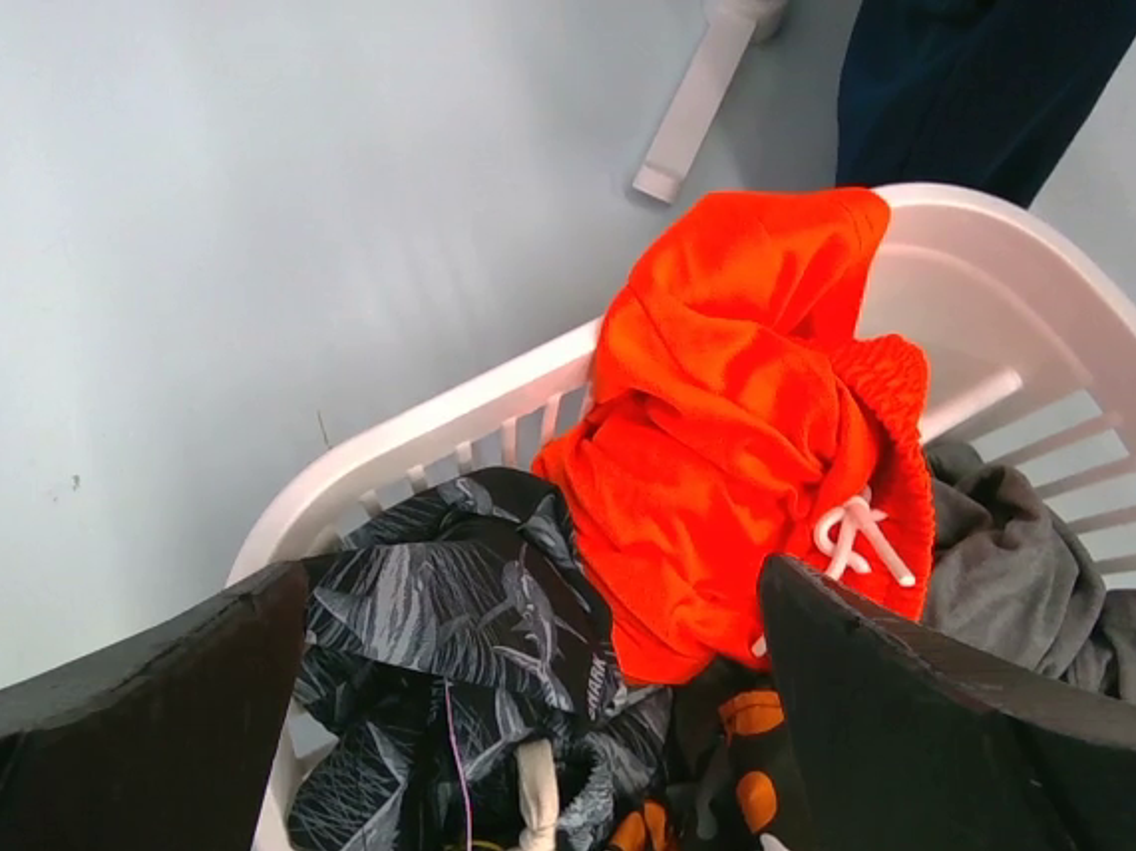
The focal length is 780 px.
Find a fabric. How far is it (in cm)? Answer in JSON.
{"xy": [739, 422], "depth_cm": 30.6}
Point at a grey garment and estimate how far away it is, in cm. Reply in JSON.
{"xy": [1017, 591], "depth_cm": 34.3}
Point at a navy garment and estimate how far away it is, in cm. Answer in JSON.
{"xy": [967, 94], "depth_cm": 31.5}
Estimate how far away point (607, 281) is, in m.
0.49
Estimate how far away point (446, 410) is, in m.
0.29
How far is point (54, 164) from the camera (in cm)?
48.4
